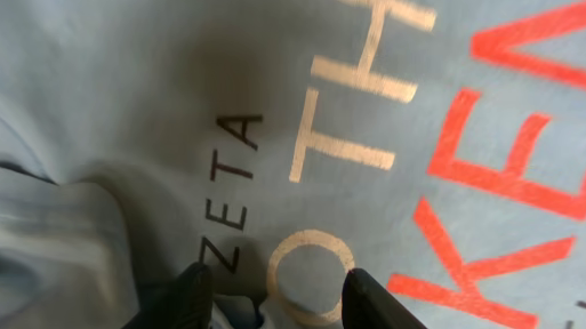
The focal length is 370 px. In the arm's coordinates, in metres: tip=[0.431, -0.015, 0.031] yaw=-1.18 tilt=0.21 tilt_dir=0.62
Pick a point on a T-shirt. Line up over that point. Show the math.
T-shirt: pixel (142, 82)
Spot straight below the gripper: (282, 225)
Offset right in the image: about -0.045 m
Offset up in the image: about 0.048 m
Image right, in the arm's axes = (cos(yaw), sin(yaw)) = (cos(-1.18), sin(-1.18)) = (0.381, -0.925)
Image up, in the arm's axes = (-sin(yaw), cos(yaw)) = (0.925, 0.381)
Move = offset right * image right + offset up * image up = -0.045 * (0.381, -0.925) + 0.048 * (0.925, 0.381) = (0.027, 0.060) m
Target = tip + move = (0.431, -0.015) + (0.027, 0.060) = (0.458, 0.045) m
Distance to move = sqrt(0.027^2 + 0.060^2) = 0.066 m
Lined up before moving (within 0.02 m)? 0.066 >= 0.02, so no
